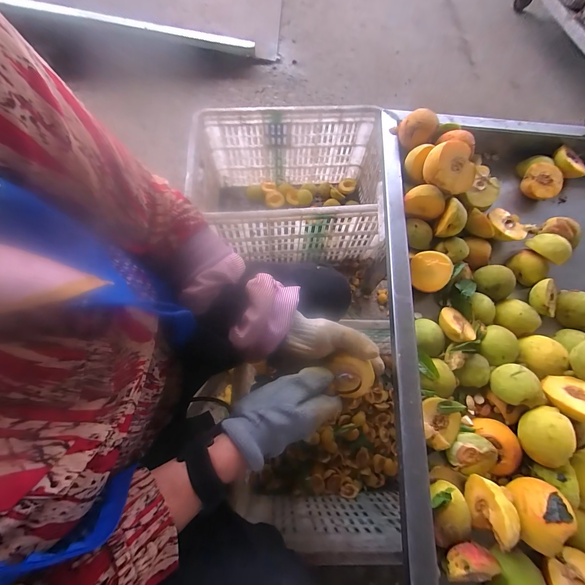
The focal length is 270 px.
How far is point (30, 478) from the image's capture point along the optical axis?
0.506 feet

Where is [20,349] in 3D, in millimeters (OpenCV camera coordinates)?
(-149, 31, 150)

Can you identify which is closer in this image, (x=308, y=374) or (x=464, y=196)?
(x=308, y=374)

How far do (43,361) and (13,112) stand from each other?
0.13 metres

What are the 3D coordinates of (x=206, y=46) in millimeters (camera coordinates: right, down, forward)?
(-393, -1125, 1255)

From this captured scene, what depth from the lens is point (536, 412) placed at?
30.7 cm

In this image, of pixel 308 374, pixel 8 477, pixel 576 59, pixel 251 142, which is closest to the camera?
pixel 8 477

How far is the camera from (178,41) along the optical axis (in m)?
1.27

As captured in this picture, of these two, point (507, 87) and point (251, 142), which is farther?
point (507, 87)

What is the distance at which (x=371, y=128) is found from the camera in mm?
775

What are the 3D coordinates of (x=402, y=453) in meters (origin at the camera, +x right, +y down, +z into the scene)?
(0.117, 0.171, 0.291)

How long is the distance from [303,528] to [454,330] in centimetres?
39.8

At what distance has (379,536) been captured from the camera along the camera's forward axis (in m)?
0.42

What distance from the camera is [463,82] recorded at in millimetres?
1246

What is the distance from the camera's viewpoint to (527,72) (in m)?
1.23

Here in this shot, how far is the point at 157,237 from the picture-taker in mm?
267

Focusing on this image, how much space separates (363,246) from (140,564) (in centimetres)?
72.5

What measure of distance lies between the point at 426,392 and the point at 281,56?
160.1cm

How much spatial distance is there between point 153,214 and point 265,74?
1.36 metres

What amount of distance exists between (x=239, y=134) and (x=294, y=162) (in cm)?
18.7

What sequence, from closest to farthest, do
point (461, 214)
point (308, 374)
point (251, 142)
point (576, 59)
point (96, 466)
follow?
point (96, 466), point (308, 374), point (461, 214), point (251, 142), point (576, 59)

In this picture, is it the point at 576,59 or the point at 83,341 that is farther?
the point at 576,59

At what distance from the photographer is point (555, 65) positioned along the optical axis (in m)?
1.19
